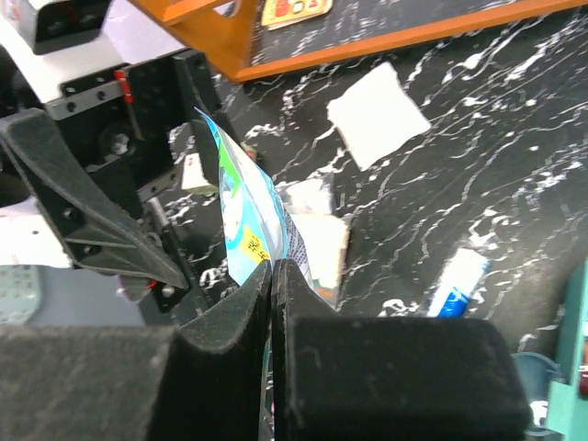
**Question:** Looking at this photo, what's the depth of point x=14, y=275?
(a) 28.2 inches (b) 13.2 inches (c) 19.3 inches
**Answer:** a

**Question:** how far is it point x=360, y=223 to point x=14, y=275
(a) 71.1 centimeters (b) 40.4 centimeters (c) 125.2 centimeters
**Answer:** a

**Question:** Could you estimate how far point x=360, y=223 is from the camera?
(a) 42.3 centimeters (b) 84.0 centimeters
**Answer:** a

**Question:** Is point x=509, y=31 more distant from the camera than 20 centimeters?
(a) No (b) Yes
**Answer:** b

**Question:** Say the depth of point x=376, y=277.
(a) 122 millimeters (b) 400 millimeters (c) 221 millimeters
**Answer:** b

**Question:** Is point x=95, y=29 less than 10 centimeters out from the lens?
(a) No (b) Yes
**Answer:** a

